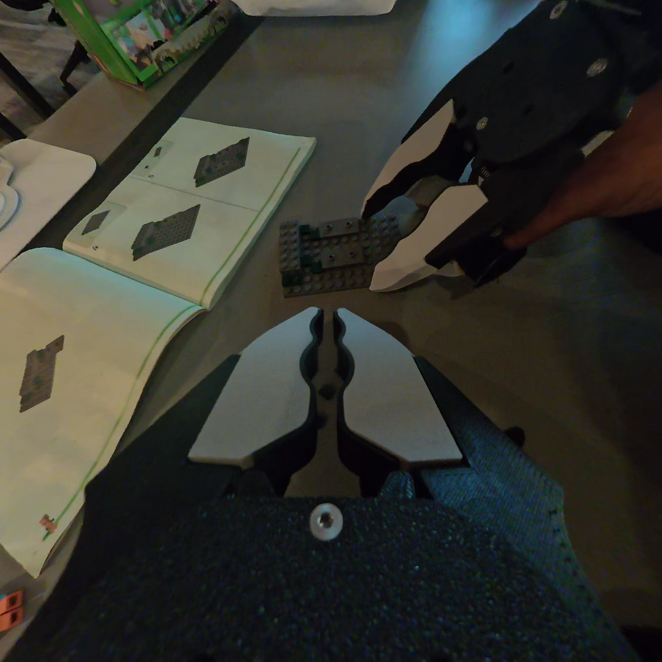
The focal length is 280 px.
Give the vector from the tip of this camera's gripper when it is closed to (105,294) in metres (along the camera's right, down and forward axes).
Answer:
(-0.174, -0.019, 0.072)

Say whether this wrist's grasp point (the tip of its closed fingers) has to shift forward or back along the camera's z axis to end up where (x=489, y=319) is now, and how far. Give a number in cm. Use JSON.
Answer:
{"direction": "forward", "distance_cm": 4.6}

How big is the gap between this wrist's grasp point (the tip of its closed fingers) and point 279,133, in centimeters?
24.5

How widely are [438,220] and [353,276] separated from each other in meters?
0.075

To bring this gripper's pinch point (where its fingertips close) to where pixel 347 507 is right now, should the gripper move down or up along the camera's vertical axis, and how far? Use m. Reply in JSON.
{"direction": "down", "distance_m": 0.042}

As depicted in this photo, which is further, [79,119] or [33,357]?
[79,119]

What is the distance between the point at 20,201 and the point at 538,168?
467 millimetres

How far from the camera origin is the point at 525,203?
0.119m

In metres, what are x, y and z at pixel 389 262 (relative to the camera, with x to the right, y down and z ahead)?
(0.038, -0.044, 0.180)

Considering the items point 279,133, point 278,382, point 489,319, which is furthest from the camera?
point 279,133

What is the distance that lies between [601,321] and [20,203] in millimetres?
539

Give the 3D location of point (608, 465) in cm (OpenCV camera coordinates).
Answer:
(15.2, 7.3, 15.2)

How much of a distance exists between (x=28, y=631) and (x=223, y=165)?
0.327 m

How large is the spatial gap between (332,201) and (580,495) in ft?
0.860

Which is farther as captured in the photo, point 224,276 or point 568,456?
point 224,276

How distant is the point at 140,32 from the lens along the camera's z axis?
329mm

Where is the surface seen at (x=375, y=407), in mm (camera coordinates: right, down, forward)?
(12, 21, 76)

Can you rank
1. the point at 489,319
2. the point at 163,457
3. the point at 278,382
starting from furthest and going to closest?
the point at 489,319 > the point at 278,382 > the point at 163,457

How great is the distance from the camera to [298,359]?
9.3cm

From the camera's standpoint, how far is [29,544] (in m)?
0.173

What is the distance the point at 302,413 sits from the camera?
0.244 feet

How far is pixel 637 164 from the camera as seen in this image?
0.118 m

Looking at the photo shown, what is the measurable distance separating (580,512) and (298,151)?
339 mm

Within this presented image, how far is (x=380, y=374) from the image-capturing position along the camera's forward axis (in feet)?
0.288

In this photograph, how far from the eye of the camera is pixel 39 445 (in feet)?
0.638

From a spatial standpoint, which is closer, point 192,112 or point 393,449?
point 393,449

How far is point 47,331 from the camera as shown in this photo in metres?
0.213
